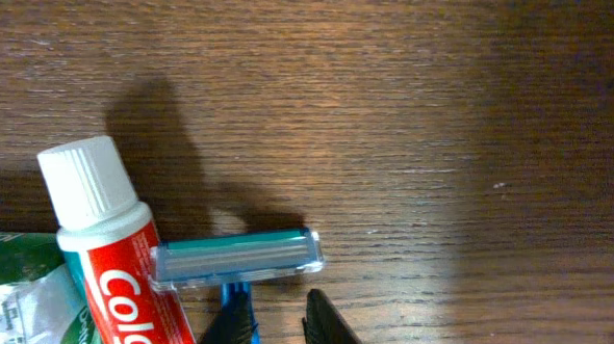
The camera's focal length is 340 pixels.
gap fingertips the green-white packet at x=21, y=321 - 0.06 meters
